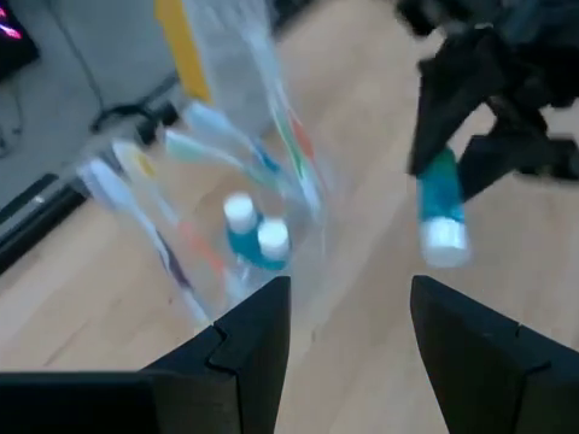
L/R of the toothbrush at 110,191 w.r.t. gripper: Left
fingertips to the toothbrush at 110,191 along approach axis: 12 cm
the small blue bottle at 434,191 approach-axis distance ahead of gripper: 15 cm
